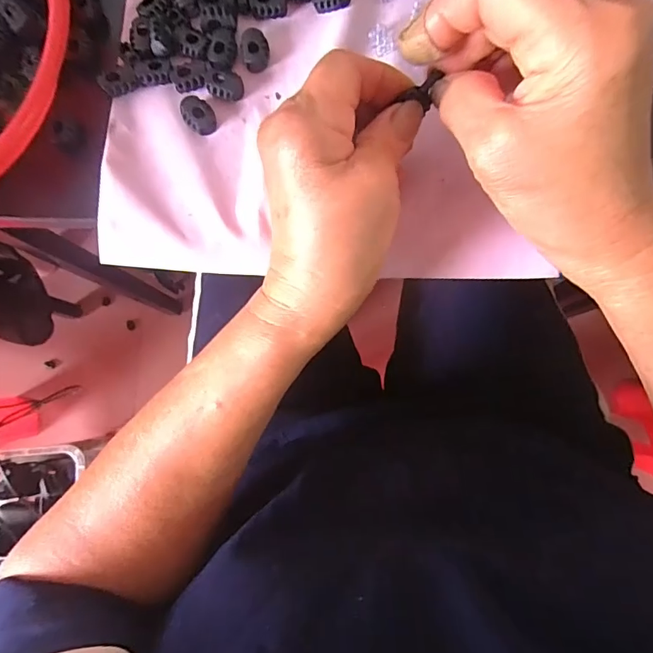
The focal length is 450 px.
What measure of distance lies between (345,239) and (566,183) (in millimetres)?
86

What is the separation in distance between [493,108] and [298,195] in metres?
0.083

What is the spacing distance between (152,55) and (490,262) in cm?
23.1

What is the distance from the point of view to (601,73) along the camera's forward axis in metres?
0.141

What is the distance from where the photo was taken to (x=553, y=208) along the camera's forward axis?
0.172 metres

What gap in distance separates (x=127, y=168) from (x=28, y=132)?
59 millimetres

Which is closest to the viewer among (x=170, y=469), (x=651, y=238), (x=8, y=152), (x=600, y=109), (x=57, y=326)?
(x=600, y=109)

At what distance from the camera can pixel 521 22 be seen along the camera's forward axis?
15.2 cm

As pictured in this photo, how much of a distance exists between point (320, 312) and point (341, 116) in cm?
8.3

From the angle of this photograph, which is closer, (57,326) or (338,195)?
(338,195)

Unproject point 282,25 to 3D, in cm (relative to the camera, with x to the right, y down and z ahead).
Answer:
(-2.7, -18.1, 26.9)

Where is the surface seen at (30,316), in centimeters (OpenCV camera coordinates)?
(-54.0, -1.8, 81.6)

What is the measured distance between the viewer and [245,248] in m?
0.256

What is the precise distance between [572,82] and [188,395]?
0.202 metres

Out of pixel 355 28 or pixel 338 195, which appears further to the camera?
pixel 355 28

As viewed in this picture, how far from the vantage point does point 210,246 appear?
25.7 cm

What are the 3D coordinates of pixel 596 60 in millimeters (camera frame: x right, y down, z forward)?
(84, -83, 140)

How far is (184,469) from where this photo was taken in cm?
22.6

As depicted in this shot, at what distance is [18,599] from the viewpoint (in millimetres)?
215

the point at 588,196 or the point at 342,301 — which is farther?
the point at 342,301

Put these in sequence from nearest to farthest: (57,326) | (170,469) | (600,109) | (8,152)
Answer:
1. (600,109)
2. (170,469)
3. (8,152)
4. (57,326)

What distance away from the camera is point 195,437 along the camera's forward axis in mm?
222

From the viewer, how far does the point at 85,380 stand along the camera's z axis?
3.557ft
